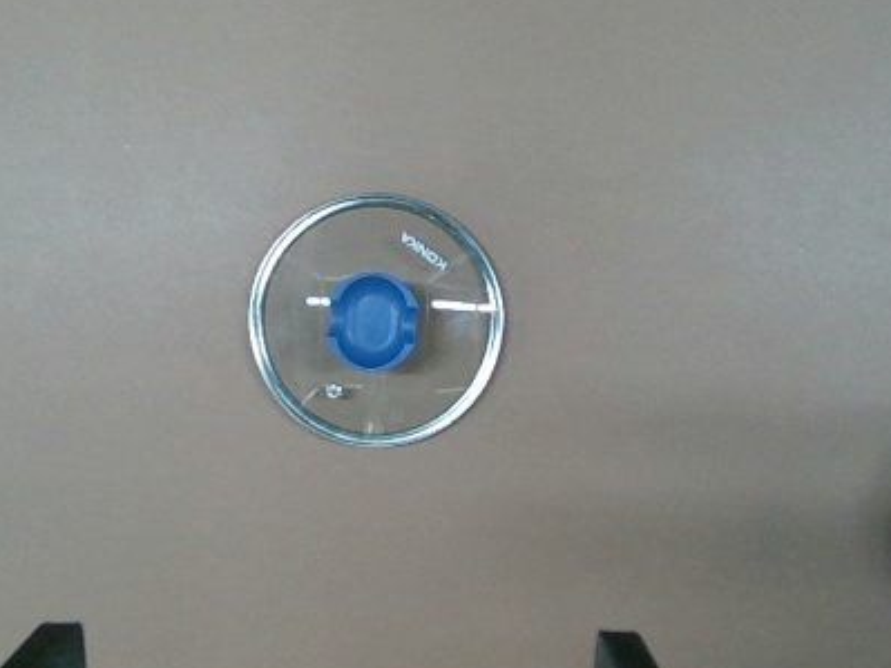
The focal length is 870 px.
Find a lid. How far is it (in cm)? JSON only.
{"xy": [376, 300], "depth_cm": 53.8}
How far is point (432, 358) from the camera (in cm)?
59.6
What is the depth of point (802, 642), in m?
0.599
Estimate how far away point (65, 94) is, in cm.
59.4
